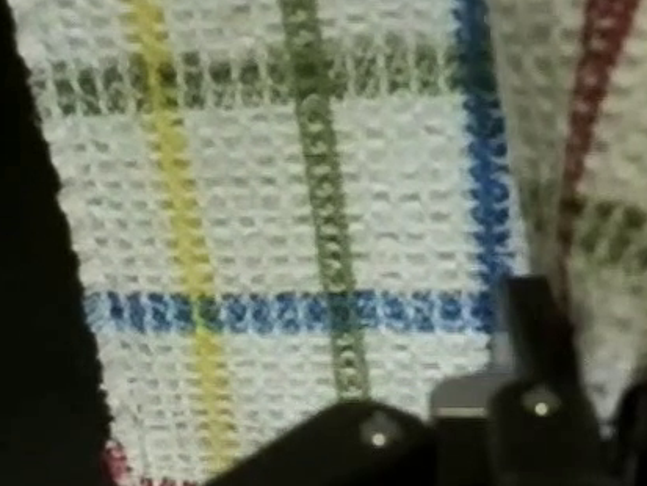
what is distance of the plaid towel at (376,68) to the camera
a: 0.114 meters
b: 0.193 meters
b: 0.193 meters
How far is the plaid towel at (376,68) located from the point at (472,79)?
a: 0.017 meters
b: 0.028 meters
a: 0.017 meters
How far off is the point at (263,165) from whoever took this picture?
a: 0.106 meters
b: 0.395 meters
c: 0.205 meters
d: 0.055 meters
c: 0.205 meters
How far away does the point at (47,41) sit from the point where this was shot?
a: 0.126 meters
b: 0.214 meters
b: 0.214 meters
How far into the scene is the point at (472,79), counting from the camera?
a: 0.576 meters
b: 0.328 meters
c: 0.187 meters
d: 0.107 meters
c: 0.187 meters
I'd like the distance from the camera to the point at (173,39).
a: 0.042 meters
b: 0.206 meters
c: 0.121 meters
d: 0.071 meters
b: 0.206 meters
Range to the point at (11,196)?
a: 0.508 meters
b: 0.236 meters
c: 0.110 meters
b: 0.236 meters
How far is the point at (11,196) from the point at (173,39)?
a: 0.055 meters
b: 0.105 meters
a: 0.055 meters
